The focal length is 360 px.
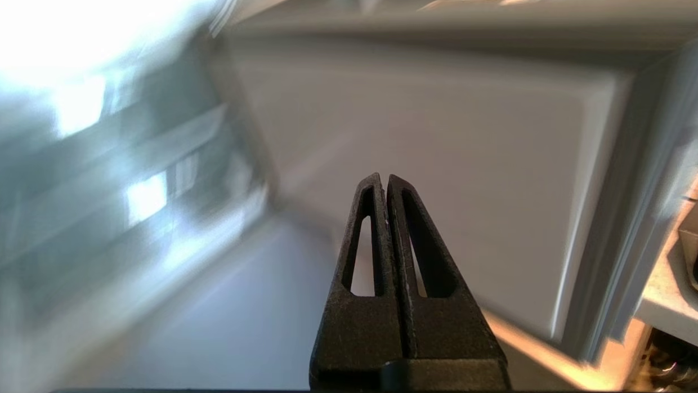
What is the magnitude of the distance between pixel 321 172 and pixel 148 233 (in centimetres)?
37.8

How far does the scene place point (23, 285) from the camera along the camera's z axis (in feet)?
1.857

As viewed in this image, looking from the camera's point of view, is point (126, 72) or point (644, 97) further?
point (126, 72)

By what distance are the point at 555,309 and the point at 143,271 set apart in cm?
64.9

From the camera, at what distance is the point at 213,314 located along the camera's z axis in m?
0.706

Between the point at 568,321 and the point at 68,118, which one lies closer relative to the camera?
the point at 568,321

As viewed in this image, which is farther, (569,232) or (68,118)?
(68,118)

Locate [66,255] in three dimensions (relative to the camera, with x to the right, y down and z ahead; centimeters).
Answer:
(-46.1, 9.7, 59.1)

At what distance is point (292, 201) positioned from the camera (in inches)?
25.08

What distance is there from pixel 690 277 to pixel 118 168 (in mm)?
792

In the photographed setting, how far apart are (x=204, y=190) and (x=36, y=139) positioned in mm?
271

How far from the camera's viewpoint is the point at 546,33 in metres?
0.216

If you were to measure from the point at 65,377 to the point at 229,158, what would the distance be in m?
0.446

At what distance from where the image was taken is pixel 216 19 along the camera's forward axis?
1.750 ft

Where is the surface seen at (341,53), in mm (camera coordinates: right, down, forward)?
(-8, -132, 334)

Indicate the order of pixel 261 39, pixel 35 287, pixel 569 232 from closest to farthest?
pixel 569 232 < pixel 261 39 < pixel 35 287

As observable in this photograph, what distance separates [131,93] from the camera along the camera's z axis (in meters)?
0.577

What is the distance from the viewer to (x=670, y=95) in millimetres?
199

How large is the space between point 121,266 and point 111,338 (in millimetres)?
121

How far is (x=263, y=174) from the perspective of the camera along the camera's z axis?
65.4 cm

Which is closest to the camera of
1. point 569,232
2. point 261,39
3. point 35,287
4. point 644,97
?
point 644,97

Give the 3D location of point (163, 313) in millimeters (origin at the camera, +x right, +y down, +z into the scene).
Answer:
(-326, 205, 635)

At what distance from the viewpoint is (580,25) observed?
0.203 m
